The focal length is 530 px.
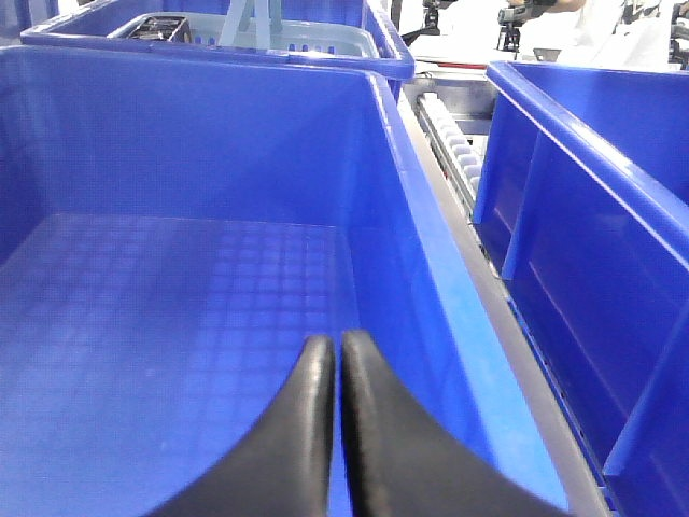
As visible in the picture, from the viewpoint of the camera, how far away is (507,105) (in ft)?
1.55

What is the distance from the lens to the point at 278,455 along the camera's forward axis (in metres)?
0.07

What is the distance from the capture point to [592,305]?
34.4cm

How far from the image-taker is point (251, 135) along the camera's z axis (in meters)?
0.48

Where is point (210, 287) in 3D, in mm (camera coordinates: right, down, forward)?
(-100, 44, 435)

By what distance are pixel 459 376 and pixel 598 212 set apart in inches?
8.59

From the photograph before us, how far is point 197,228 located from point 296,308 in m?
0.15

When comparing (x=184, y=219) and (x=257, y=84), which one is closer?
(x=257, y=84)

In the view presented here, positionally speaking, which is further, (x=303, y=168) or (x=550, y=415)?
(x=303, y=168)

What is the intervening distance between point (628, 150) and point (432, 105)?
1.502 feet

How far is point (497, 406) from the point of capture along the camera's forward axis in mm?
156

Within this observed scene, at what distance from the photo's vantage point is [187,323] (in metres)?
0.40

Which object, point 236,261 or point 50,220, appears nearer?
point 236,261

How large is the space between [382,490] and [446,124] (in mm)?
861

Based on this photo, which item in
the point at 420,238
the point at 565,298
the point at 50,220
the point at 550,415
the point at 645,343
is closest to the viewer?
the point at 420,238

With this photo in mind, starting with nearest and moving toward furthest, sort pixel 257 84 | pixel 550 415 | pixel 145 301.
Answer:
pixel 550 415, pixel 145 301, pixel 257 84

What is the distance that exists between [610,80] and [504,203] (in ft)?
0.52

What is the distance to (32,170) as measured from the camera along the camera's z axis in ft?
1.56

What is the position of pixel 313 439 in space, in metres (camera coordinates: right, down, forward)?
(-0.003, 0.030, 0.077)

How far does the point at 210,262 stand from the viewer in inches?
18.33

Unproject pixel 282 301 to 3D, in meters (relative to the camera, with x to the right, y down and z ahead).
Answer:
(-0.040, 0.054, 0.425)

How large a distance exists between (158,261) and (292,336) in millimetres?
151

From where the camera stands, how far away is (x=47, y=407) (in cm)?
32.4
